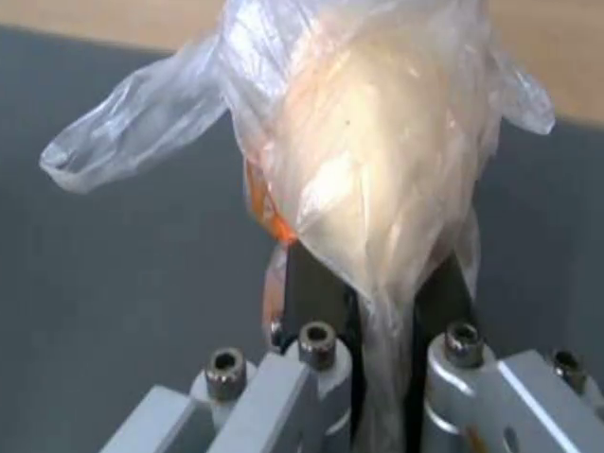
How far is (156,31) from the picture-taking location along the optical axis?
315 millimetres

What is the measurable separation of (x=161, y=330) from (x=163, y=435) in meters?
0.092

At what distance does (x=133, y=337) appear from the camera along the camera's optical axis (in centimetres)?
16.2

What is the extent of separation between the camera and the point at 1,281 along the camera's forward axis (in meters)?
0.191

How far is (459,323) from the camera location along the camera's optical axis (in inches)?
3.79

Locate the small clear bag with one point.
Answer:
(359, 129)

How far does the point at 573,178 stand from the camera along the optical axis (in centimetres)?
16.9

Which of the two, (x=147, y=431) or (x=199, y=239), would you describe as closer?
(x=147, y=431)

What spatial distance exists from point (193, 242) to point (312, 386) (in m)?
0.111

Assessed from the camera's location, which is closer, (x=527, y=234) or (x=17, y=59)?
(x=527, y=234)

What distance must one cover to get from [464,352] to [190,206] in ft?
0.443

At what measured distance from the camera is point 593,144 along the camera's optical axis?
178 mm

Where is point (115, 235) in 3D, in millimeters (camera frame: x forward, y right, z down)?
(195, -77, 3)

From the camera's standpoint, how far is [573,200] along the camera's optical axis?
6.42 inches

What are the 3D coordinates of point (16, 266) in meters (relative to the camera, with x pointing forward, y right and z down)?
(0.194, -0.118, 0.012)

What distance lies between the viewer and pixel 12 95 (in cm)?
29.3

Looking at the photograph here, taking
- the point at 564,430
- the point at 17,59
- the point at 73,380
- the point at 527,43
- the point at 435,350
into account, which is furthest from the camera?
the point at 17,59

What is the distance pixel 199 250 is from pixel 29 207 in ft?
0.308
